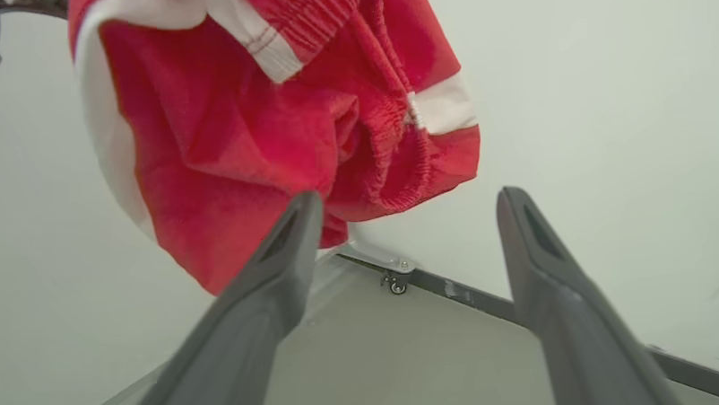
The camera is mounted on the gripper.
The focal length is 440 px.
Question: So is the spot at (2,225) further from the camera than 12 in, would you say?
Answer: Yep

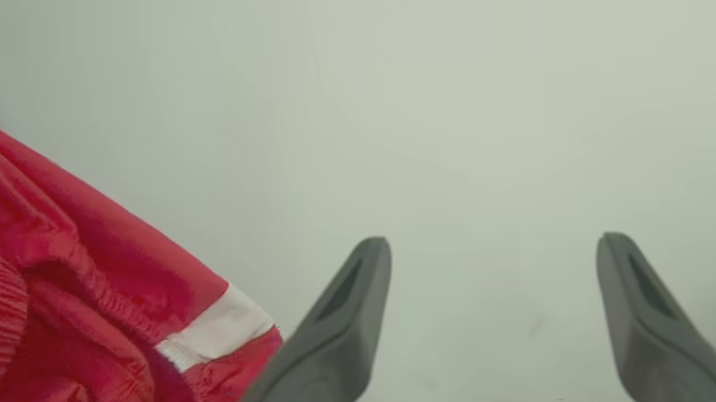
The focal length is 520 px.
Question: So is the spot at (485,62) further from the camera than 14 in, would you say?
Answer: Yep

